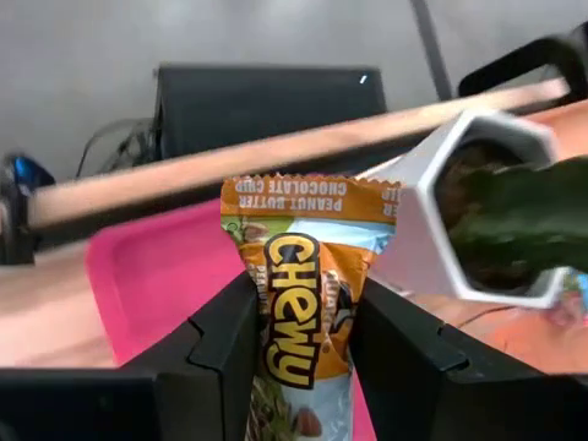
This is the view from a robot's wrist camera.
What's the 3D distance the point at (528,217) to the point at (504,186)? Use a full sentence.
The real-world distance between the point at (528,217) and the point at (504,186) is approximately 2.6 cm.
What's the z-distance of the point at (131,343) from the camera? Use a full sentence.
Along the camera's viewing axis, the point at (131,343) is 31.3 cm out.
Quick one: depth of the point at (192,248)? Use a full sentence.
Seen from the camera, the point at (192,248) lies at a depth of 34.0 cm.
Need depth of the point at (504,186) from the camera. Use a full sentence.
The camera is separated from the point at (504,186) by 25.5 cm.
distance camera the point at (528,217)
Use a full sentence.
Looking through the camera, the point at (528,217) is about 23.8 cm away.
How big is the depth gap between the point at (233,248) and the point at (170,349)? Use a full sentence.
The depth offset of the point at (233,248) relative to the point at (170,349) is 29.1 cm.
